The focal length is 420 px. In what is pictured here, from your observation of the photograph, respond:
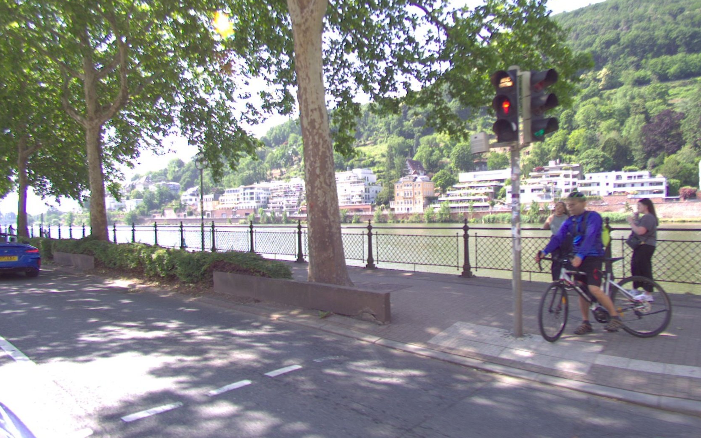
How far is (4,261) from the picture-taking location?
427 inches

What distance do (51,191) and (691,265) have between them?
40.4 meters

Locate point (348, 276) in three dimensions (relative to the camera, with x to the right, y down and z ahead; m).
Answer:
(-0.03, 1.08, 8.19)

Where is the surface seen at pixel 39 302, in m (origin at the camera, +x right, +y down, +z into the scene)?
(-6.19, 1.61, 8.30)

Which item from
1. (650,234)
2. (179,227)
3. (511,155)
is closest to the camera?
(511,155)

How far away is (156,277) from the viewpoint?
1067 centimetres

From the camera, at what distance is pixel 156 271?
10522 mm

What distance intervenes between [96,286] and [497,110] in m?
10.7

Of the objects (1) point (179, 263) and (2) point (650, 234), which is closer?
(2) point (650, 234)

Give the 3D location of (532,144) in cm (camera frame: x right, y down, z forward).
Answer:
(222, -88, 514)

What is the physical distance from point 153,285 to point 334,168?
5.85 meters

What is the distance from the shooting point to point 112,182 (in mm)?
34965

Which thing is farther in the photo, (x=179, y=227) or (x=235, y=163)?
(x=235, y=163)

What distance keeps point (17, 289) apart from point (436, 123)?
11.1 meters

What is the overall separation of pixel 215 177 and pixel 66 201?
23.3m

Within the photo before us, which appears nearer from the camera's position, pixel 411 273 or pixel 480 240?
pixel 480 240

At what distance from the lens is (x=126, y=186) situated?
36475 mm

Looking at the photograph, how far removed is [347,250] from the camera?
8094mm

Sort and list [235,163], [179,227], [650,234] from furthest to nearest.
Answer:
[235,163] → [179,227] → [650,234]

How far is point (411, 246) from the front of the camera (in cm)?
1048

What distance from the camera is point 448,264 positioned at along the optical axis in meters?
9.80

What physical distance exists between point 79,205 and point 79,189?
1230 mm

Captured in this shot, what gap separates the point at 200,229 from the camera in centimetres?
1702
